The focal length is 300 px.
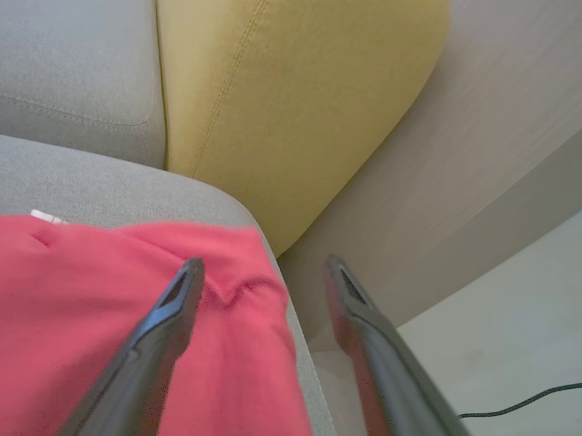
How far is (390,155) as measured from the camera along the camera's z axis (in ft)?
1.746

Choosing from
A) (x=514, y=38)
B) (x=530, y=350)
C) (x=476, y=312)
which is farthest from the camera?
(x=476, y=312)

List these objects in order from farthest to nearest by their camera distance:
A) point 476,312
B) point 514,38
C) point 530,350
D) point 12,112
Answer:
1. point 476,312
2. point 530,350
3. point 514,38
4. point 12,112

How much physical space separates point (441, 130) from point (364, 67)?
0.526 ft

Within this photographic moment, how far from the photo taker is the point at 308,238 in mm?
662

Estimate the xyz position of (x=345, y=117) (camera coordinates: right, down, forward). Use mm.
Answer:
(77, -142, 447)

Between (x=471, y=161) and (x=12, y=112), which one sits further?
(x=471, y=161)

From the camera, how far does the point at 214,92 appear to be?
39.6cm

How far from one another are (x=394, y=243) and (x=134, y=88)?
489mm

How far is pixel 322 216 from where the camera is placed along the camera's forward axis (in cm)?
63.5

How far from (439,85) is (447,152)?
10.8cm

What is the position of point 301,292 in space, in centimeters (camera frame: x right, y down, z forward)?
(2.2, 16.8, 66.8)

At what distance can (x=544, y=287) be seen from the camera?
18.78 inches

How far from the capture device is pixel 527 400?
0.469 metres

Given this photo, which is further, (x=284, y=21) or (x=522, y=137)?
(x=522, y=137)

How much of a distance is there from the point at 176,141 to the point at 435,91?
40.5 centimetres

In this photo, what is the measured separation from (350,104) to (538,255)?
374mm

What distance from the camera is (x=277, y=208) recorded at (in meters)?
0.543

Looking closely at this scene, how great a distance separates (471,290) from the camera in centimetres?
55.0

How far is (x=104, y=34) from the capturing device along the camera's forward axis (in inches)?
20.06

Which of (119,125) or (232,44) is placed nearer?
(232,44)

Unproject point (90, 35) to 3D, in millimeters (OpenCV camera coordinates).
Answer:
(-334, -306, 478)
